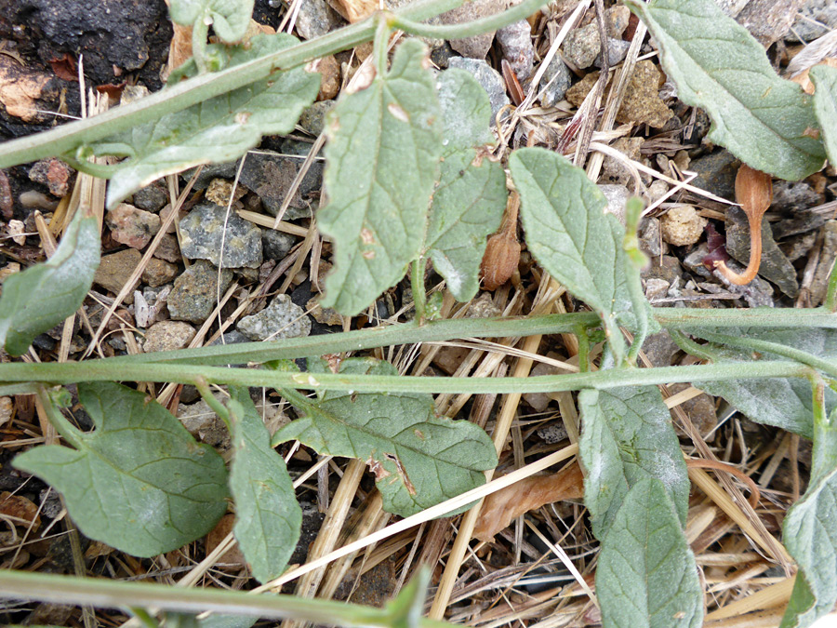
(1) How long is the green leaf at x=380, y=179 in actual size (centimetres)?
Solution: 2.7
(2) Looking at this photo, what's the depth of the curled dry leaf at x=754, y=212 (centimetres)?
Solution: 9.7
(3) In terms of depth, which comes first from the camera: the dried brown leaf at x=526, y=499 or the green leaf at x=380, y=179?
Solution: green leaf
